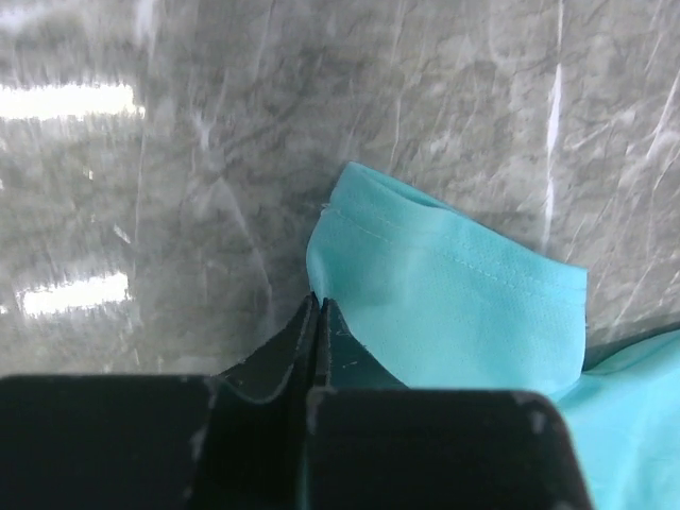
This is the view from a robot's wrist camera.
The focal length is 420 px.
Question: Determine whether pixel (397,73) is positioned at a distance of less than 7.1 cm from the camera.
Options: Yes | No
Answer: No

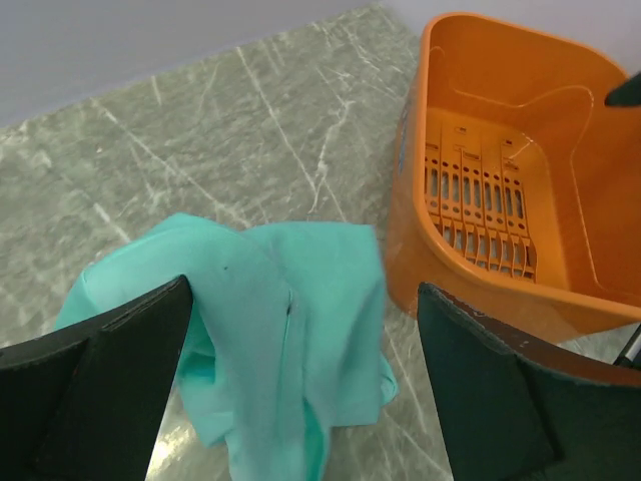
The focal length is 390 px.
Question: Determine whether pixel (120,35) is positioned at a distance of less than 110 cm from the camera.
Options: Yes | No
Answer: Yes

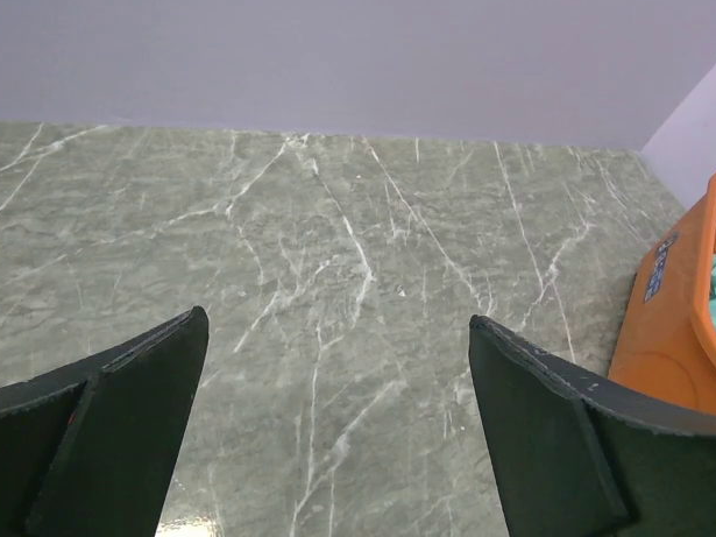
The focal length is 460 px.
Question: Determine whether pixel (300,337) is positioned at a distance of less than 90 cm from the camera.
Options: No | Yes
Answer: Yes

